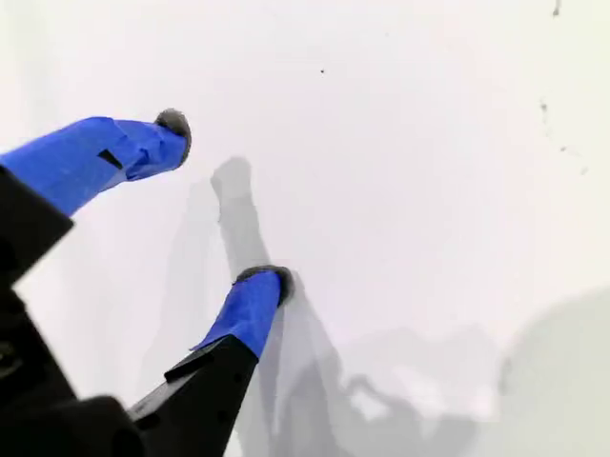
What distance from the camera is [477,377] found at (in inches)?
4.23

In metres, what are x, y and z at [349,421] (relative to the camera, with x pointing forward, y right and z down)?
(0.133, 0.013, 0.059)

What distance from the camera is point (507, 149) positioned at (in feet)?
0.310

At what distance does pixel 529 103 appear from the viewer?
9.1 cm

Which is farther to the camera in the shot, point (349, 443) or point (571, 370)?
point (349, 443)

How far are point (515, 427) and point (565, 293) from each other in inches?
1.44

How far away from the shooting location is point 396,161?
10.8 cm

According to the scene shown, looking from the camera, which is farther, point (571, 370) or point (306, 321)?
point (306, 321)

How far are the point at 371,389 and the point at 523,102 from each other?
0.281 ft

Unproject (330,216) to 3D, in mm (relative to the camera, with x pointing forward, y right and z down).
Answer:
(121, 6, -3)

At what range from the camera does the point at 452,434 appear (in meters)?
0.114

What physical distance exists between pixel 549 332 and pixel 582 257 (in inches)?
0.73

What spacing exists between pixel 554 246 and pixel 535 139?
2.3 centimetres

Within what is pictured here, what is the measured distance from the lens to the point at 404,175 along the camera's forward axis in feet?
0.353

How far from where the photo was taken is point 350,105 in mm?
111

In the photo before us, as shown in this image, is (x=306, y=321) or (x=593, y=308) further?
(x=306, y=321)

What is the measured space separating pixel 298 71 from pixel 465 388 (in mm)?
94

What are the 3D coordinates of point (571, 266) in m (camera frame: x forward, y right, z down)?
(0.092, 0.056, 0.008)

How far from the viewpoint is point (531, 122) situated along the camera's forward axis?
0.091 metres

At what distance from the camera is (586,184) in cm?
8.7
